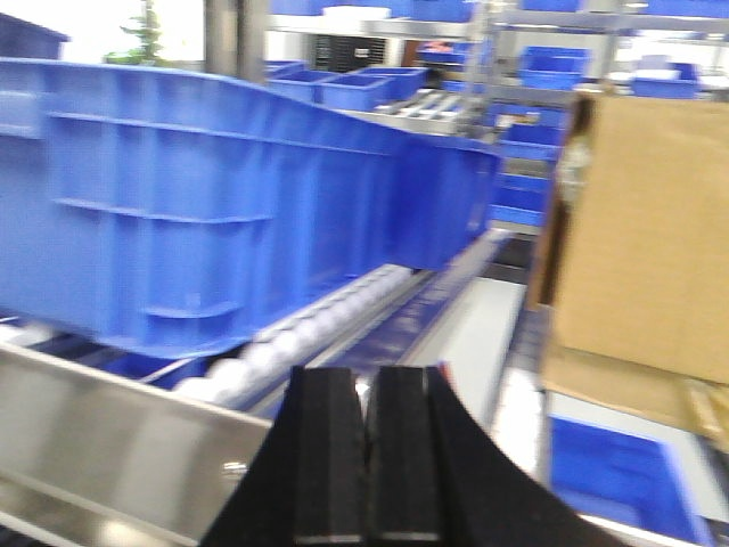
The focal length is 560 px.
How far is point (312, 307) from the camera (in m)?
0.50
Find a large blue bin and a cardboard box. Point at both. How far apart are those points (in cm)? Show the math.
Large blue bin: pixel (161, 190), depth: about 32.3 cm
Cardboard box: pixel (644, 270), depth: about 34.4 cm
Gap across the image: about 28.8 cm
Depth gap = 34.4 - 32.3 = 2.1 cm
Straight-line distance = sqrt(gap across the image^2 + depth gap^2) = sqrt(28.8^2 + 2.1^2) = 28.9 cm
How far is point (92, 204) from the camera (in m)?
0.34
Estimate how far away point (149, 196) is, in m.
0.32
